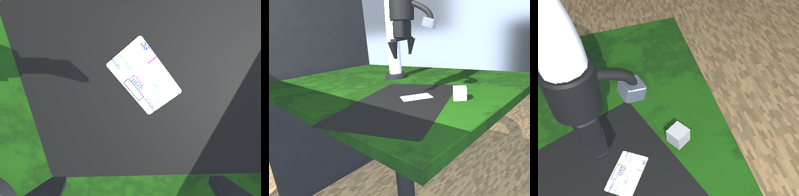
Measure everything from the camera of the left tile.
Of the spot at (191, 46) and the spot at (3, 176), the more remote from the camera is the spot at (3, 176).
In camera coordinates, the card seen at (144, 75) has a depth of 7.3 inches.
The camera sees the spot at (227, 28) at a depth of 6.3 inches.
